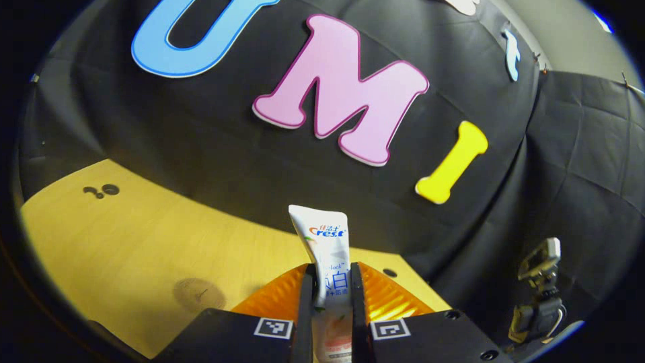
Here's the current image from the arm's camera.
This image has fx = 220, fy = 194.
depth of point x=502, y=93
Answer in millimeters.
508 millimeters

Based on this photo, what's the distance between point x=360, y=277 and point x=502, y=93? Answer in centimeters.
84.4 centimeters

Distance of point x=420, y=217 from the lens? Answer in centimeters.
66.7 centimeters

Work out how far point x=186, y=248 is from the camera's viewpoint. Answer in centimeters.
36.7 centimeters

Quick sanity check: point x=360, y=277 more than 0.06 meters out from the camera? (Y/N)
Y

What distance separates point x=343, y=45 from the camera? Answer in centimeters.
39.4 centimeters

